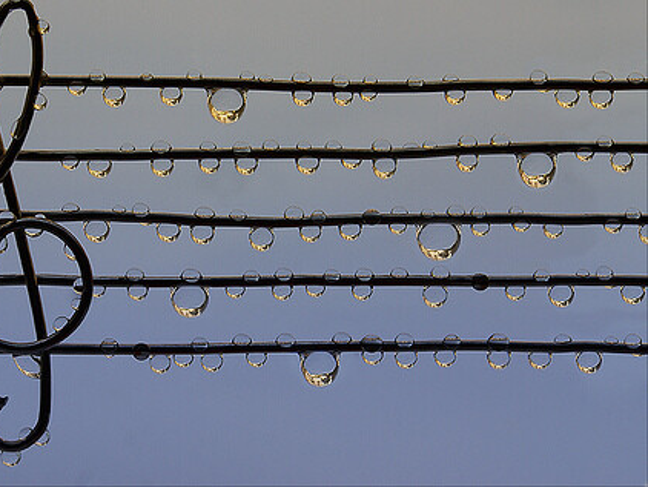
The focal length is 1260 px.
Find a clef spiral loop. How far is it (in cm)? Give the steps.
Position in the image: (16, 231)
Edges: (6, 0), (22, 449)
Apparent size = sqrt((22 - 6)^2 + (449 - 0)^2) = 449 px
True size: about 4.4 cm
Depth = focal length * true size / apparent size = 1260 * 4.4 / 449 = 12.3 cm
